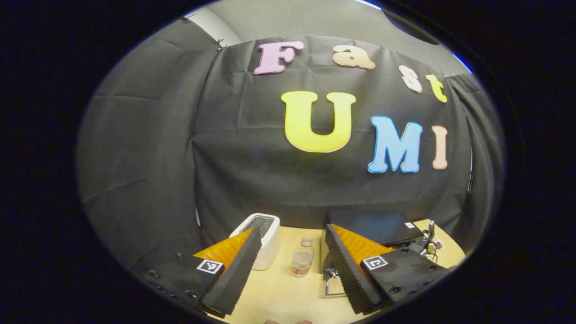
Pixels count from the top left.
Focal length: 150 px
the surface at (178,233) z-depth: 523mm.
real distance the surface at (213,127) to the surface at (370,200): 941mm.
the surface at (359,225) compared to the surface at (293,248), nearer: The surface at (359,225).
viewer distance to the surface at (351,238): 104mm.
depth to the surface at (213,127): 683mm.
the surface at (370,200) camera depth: 637mm.
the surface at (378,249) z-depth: 75mm.
